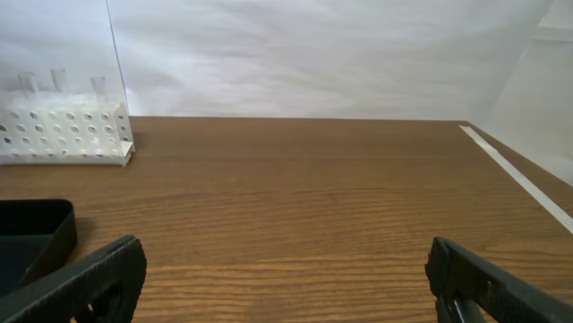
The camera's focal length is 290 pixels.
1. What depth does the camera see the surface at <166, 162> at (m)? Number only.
0.455
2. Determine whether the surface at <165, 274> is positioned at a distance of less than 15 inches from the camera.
yes
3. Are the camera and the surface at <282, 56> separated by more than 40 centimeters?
yes
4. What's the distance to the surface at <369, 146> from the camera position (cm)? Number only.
55.7
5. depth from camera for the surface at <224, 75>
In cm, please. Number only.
57.8
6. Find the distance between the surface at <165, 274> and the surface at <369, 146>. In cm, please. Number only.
41.2
